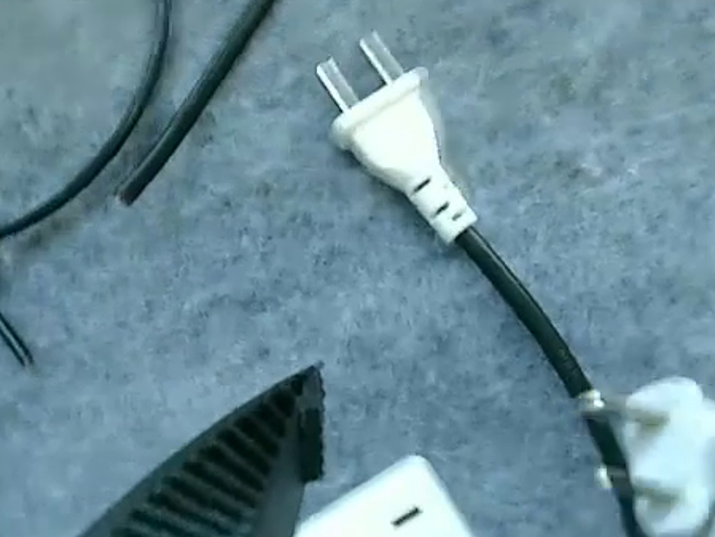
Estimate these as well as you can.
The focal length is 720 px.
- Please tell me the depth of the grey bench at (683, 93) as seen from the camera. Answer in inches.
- 6.5 in
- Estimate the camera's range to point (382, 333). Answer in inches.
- 6.9 in
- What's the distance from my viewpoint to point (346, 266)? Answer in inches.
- 7.0 in
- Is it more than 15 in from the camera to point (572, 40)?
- no
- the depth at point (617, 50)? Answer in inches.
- 6.6 in
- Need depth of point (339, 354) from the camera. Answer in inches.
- 7.0 in
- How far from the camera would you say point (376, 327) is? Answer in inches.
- 6.9 in
